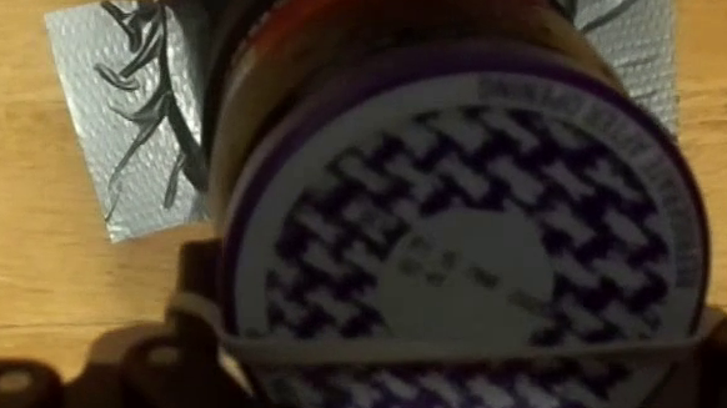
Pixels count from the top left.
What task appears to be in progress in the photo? A gripper appears to be grasping a lidded container.
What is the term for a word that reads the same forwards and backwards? A palindrome
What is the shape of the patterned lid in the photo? Round, like a disc
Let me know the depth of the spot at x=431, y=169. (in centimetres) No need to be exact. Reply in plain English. I'd say 12 cm.
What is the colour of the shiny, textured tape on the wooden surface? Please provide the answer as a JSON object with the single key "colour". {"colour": "silver"}
